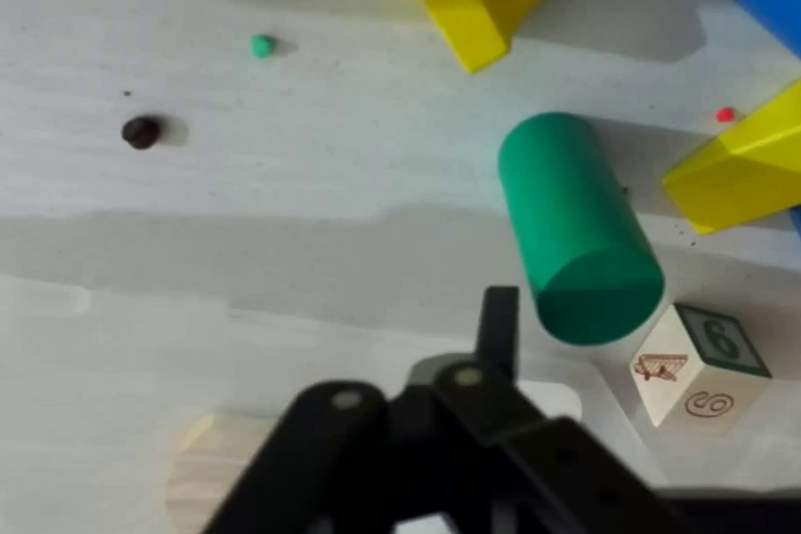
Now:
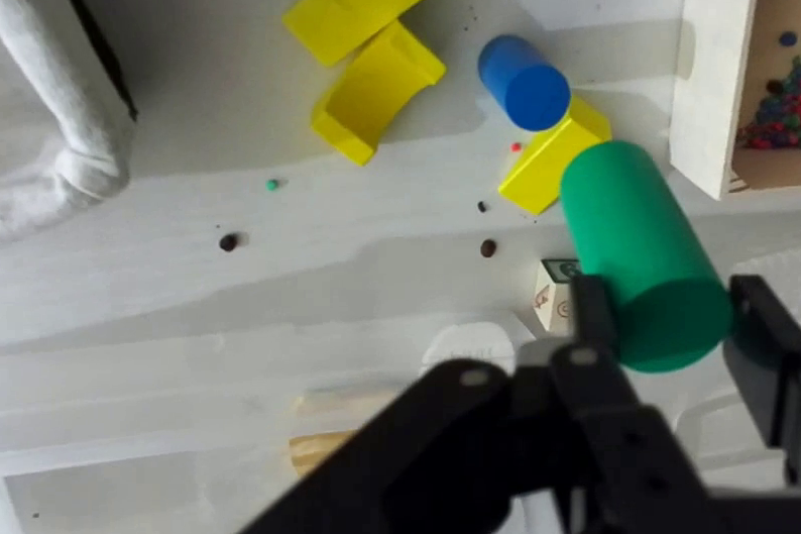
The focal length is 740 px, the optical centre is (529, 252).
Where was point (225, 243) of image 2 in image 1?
[135, 131]
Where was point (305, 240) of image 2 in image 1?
[296, 169]
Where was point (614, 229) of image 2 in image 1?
moved
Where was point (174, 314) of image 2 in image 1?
out of view
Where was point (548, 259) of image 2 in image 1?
[684, 306]
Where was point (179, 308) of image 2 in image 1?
[12, 225]
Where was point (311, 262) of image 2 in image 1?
[295, 210]
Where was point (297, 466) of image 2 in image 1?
[173, 512]
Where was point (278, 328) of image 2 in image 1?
[201, 304]
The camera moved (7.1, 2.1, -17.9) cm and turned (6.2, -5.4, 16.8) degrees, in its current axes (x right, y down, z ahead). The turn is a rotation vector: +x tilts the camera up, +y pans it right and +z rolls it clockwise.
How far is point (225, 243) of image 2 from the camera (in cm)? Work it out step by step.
Match in image 1: (135, 131)
Lens distortion: small
Without the rotation = (135, 131) rotated by (-6.2, 5.4, -16.8) degrees = (215, 318)
Parallax in y = 318 − 243 = 75 px
Pixels from centre = 318 − 252 = 66 px
Depth = (focal length × move down − pixels from centre × move ahead) / parallax = (740 × 2.1 − 66 × (-17.9)) / 75 = (1554 − (-1181.4)) / 75 = 2735.4 / 75 = 36.5 cm
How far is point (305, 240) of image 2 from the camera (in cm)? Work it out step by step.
Match in image 1: (296, 169)
Lens distortion: small
Without the rotation = (296, 169) rotated by (-6.2, 5.4, -16.8) degrees = (368, 308)
Parallax in y = 308 − 240 = 68 px
Pixels from centre = 308 − 252 = 56 px
Depth = (focal length × move down − pixels from centre × move ahead) / parallax = (740 × 2.1 − 56 × (-17.9)) / 68 = (1554 − (-1002.4)) / 68 = 2556.4 / 68 = 37.6 cm
